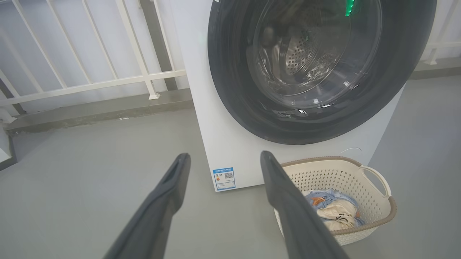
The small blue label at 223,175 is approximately 6.3 cm in width.
